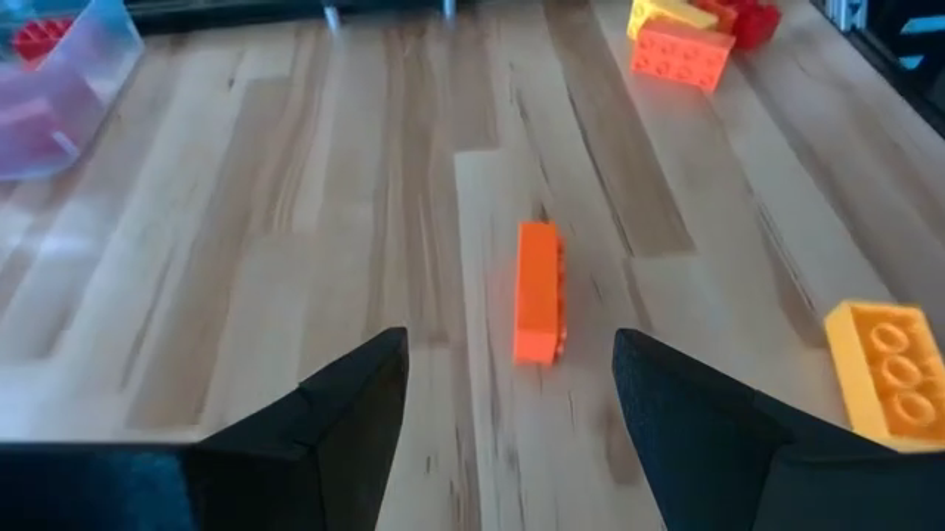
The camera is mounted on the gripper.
Scanning the photo from its left edge to its right, does the centre come after or before the yellow-orange block at (x=888, y=360)? -> Before
If a person looks straight into the lens, is the orange block at (x=539, y=282) on their right side relative to the yellow-orange block at (x=888, y=360)? -> Yes
Knock the orange brick at (x=724, y=27) into the orange block at (x=539, y=282): which way does the orange block at (x=539, y=282) go on camera, right or left? -> Left
To touch the orange brick at (x=724, y=27), would the camera have to travel farther than the yellow-orange block at (x=888, y=360) is from it? -> Yes
To make the orange block at (x=539, y=282) as far from the camera as the orange brick at (x=724, y=27), which way would the orange block at (x=539, y=282) need to move, toward the camera or away from the camera? -> Away from the camera
Suppose a haze effect is added that grows stronger toward the bottom of the picture; which of the yellow-orange block at (x=888, y=360) or the orange brick at (x=724, y=27) looks hazier? -> The yellow-orange block
